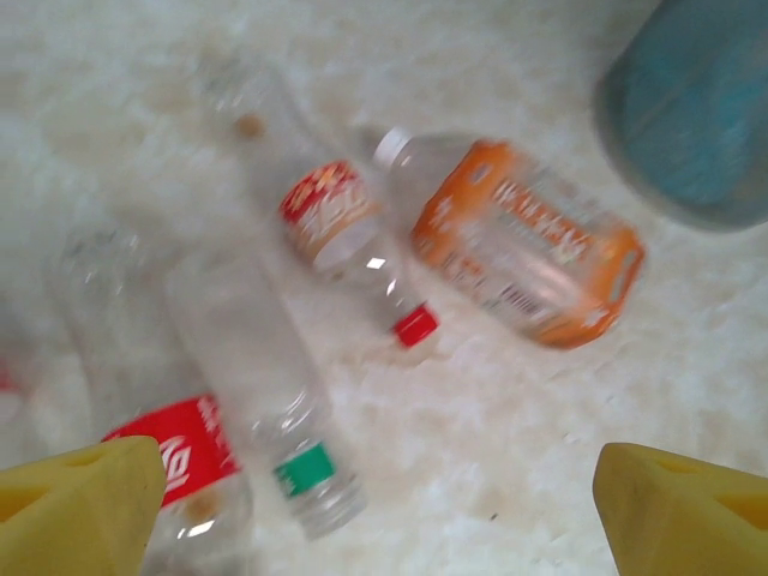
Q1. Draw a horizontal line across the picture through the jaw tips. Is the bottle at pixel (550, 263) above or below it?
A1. Above.

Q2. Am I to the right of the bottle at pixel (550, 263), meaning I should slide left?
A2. Nope.

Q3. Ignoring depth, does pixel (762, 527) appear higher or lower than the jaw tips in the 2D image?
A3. Lower.

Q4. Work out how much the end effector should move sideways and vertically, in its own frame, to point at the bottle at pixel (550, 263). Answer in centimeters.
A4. Right 10.8 cm, down 4.3 cm.

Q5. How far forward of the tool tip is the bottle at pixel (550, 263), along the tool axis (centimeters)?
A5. Approx. 20.7 cm.

